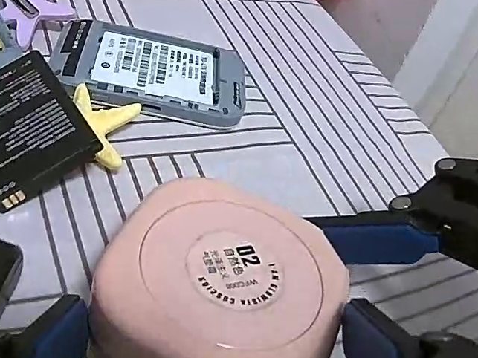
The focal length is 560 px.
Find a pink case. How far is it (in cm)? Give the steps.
Pixel: (218, 308)
Edges: (100, 257), (331, 350)
Apparent size = √((331 − 100)² + (350 − 257)²) = 249 px
Real size ≈ 7.0 cm
Depth = focal length × real size ÷ apparent size = 560 × 7.0 ÷ 249 = 15.7 cm
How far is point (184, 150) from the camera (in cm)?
25.1
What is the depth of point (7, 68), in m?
0.227
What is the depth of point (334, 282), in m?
0.164
